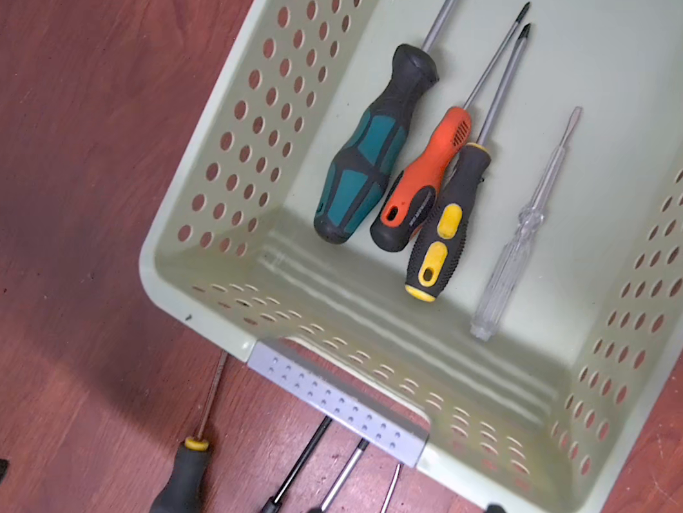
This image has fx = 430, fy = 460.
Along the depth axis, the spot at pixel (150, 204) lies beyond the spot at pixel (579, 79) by 7.7 cm.
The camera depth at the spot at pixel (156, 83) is 31.9 cm.
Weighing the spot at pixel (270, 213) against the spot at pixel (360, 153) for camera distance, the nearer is the spot at pixel (360, 153).
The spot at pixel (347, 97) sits 27.8 cm from the camera.
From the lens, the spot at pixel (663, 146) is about 21.5 cm away.
